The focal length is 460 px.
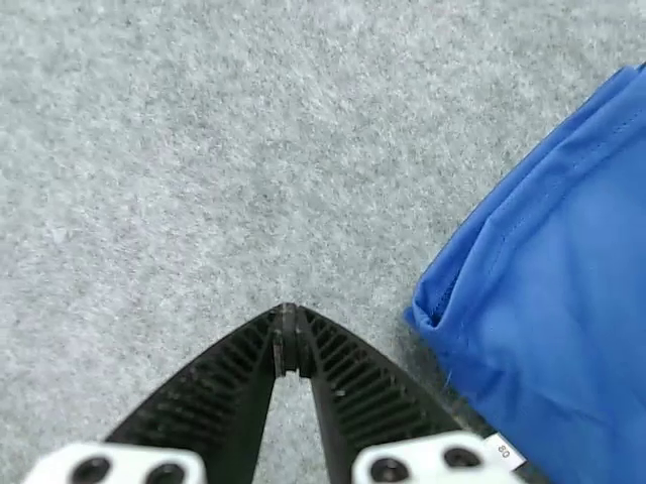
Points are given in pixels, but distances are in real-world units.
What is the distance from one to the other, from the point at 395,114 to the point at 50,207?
15.9 cm

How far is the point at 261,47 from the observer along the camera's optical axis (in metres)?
0.208

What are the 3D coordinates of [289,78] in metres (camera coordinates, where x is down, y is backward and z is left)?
(-0.071, -0.206, 0.010)

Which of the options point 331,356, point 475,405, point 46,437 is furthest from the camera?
point 46,437

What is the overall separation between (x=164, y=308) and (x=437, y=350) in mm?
115

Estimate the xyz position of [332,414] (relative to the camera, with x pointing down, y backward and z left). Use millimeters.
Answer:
(34, -89, -4)

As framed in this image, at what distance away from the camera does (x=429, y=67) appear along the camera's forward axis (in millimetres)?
202

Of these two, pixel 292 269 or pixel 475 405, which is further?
pixel 292 269

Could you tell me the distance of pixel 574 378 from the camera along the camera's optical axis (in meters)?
0.180

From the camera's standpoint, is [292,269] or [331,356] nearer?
[331,356]

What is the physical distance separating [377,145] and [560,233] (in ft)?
0.273

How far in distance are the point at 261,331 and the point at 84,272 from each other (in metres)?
0.121

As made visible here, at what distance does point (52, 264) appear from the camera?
0.205m

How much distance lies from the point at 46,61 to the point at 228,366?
19.0cm

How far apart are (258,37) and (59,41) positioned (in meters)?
0.094

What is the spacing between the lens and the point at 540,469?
0.173 metres

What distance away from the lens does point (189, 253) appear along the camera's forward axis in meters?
0.202

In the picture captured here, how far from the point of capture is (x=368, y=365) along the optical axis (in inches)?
4.01

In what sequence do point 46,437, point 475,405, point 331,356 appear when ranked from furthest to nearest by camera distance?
point 46,437, point 475,405, point 331,356

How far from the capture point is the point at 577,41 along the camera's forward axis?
198 mm

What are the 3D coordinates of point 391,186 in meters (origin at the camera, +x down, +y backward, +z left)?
(-0.022, -0.198, -0.034)

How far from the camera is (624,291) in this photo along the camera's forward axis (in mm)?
185
